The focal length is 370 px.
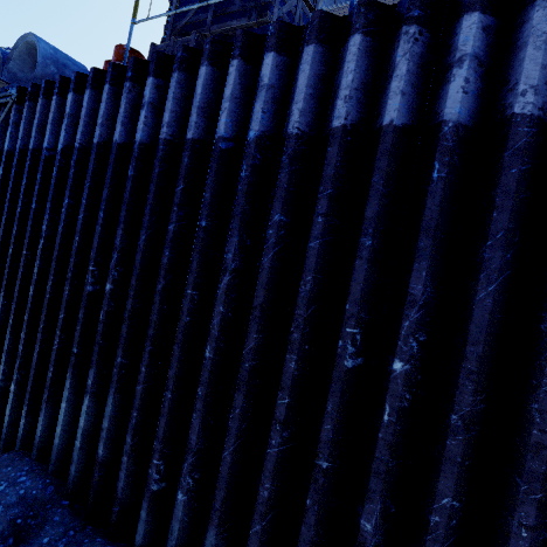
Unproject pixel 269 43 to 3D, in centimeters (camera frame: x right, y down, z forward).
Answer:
(-3, -246, 422)

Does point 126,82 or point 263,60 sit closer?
point 263,60

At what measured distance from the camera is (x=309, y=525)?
3.14 meters

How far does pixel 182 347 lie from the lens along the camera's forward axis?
14.1 ft

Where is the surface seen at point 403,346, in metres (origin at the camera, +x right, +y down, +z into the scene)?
(1.06, 0.60, 2.94)

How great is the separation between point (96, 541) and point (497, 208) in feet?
18.3

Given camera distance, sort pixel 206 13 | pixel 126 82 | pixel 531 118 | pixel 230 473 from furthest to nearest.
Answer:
pixel 206 13 → pixel 126 82 → pixel 230 473 → pixel 531 118

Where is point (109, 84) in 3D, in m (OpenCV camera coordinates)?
(-2.42, -2.77, 5.86)

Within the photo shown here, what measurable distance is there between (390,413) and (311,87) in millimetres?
3194

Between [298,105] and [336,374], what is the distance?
2.67 m

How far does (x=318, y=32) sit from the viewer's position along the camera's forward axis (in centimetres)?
390

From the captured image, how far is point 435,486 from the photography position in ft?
8.75

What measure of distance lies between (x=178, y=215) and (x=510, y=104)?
11.5 ft

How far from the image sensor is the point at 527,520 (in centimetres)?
232

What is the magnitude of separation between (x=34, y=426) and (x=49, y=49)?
793 centimetres

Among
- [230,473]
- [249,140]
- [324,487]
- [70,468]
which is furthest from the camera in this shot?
[70,468]

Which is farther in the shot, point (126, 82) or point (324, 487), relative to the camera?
point (126, 82)

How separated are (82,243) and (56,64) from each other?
550 centimetres

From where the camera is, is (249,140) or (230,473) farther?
(249,140)

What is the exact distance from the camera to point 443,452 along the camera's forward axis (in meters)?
2.67

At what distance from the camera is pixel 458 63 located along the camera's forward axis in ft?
10.0

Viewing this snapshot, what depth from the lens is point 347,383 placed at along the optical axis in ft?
10.4

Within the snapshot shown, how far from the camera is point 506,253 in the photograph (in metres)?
2.68
